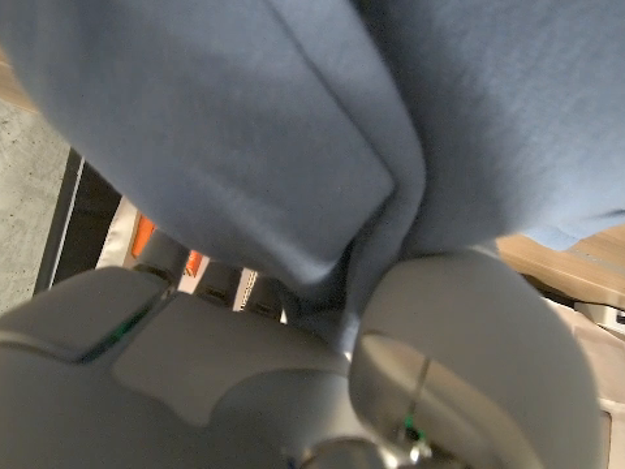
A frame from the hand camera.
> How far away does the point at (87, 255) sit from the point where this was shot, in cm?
51.2 cm
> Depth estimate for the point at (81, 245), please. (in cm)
51.2 cm
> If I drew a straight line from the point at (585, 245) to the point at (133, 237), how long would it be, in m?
0.652 m
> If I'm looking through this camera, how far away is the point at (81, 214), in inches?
20.3 in
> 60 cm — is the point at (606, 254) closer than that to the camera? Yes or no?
yes
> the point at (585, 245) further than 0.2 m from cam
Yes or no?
yes
